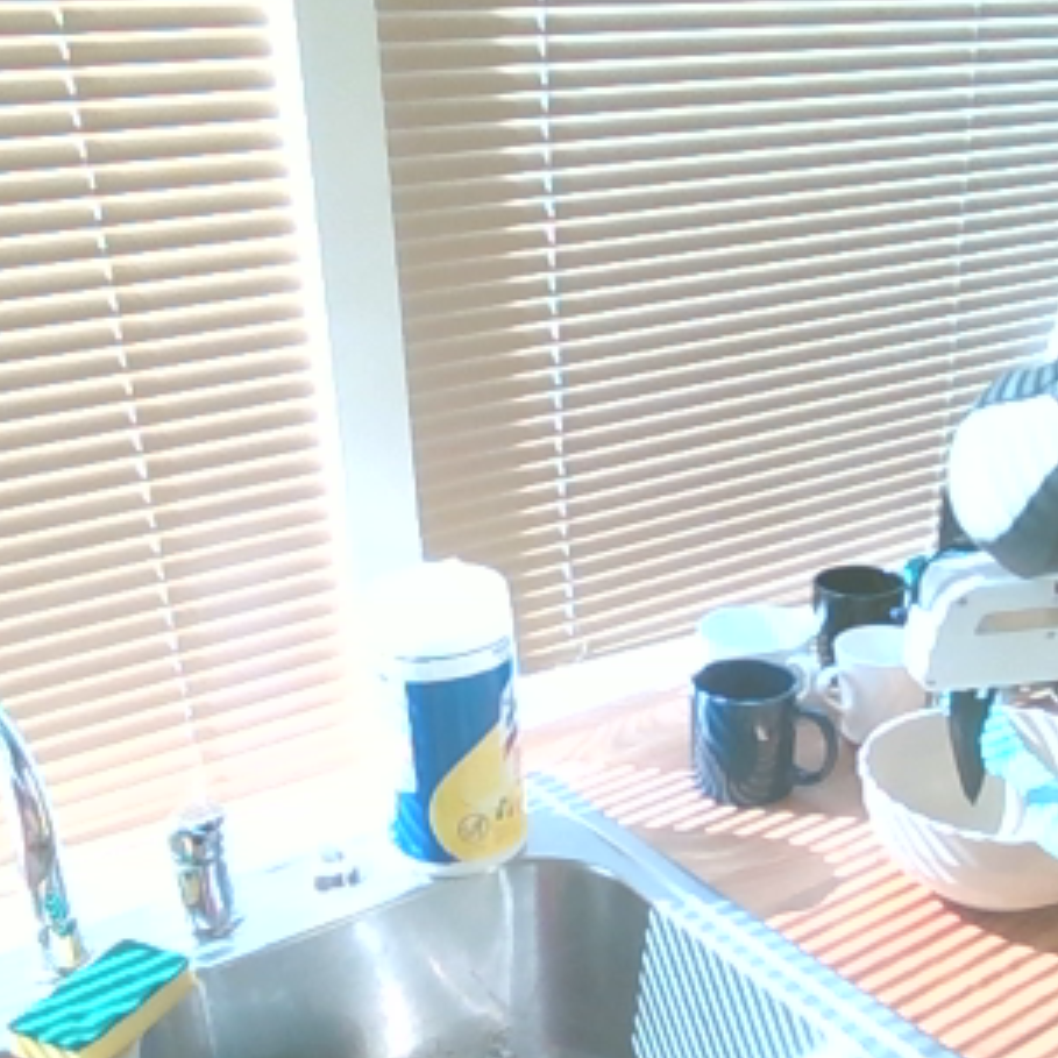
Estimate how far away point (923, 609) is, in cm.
79.7
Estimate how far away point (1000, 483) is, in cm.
63.3
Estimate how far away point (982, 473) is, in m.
0.642
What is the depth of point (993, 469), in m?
0.636
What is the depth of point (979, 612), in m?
0.795
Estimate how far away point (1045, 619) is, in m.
0.803
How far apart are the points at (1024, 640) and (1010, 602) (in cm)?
3.0
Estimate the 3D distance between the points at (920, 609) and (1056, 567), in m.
0.150
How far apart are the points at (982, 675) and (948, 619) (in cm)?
4.9
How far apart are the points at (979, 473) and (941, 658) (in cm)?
18.6
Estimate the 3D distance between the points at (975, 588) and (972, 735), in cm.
10.9
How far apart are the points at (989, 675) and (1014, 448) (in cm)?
22.6
